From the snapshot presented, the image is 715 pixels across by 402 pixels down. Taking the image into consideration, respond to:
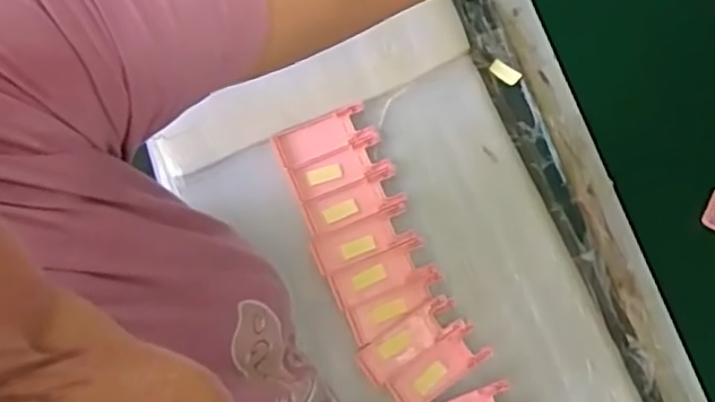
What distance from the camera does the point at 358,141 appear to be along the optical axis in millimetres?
700

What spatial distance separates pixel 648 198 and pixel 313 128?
14.56 inches

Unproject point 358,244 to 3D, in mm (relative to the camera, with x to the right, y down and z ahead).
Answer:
(1, 44, 678)

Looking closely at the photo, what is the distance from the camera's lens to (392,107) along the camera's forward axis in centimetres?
70.7

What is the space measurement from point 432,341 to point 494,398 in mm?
79

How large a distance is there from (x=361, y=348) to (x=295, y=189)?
0.175 m

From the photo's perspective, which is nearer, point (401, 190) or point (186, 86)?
point (186, 86)

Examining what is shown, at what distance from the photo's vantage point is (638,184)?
2.398 feet

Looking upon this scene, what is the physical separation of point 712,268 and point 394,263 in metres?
0.336

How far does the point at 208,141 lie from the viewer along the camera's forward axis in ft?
2.286

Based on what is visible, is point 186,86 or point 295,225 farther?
point 295,225

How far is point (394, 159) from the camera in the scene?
69.7cm

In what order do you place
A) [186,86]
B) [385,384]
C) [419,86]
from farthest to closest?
[419,86]
[385,384]
[186,86]

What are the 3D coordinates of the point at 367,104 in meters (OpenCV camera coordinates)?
(0.010, -0.102, 0.708)

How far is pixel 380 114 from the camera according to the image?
2.315ft

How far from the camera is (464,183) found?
69.0cm

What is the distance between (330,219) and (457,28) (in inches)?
9.96

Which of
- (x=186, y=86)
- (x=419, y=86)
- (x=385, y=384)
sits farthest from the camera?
(x=419, y=86)

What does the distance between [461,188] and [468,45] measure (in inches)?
6.44

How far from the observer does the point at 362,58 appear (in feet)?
2.330

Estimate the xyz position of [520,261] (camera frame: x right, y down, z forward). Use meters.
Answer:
(0.165, 0.061, 0.674)

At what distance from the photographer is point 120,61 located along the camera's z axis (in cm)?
24.4
